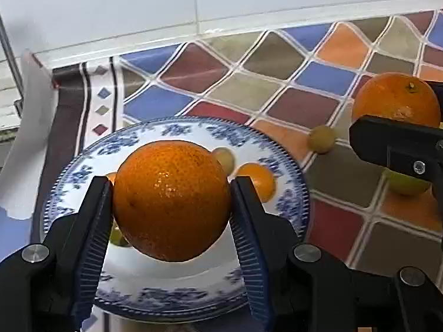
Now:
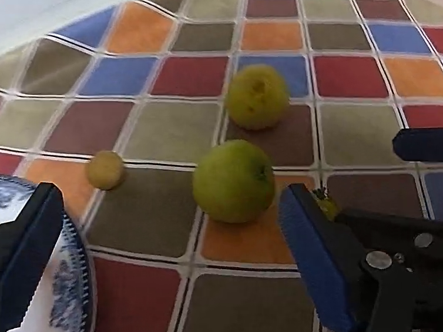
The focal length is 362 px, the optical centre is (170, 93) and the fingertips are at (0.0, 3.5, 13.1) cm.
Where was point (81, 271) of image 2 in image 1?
[302, 198]
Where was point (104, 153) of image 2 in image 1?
[326, 126]
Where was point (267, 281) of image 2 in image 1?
[420, 238]
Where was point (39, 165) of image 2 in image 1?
[264, 124]
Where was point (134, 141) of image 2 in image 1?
[339, 127]
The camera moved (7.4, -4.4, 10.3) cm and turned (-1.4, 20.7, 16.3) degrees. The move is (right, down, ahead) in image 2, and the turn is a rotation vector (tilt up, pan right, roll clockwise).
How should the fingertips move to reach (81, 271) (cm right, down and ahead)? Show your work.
Match in image 1: (302, 198)
Lens distortion: too large to triangulate
Depth ≈ 18.4 cm
Right of the camera ≈ -5.1 cm
Down from the camera ≈ 10.1 cm
Offset = (right, down, depth) - fingertips = (-5.1, 10.1, 18.4) - (0.0, 3.5, 13.1) = (-5.1, 6.6, 5.3) cm
Between the fingers? no
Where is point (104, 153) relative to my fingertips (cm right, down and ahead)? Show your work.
Match in image 1: (326, 126)
Lens distortion: too large to triangulate
Depth ≈ 25.0 cm
Right of the camera = (x - centre x) * depth / focal length = (104 - 170) * 25.0 / 362 = -4.6 cm
Down from the camera = (y - centre y) * depth / focal length = (153 - 93) * 25.0 / 362 = 4.1 cm
Offset = (right, down, depth) - fingertips = (-4.6, 4.1, 25.0) - (0.0, 3.5, 13.1) = (-4.6, 0.6, 11.9) cm
Between the fingers? no
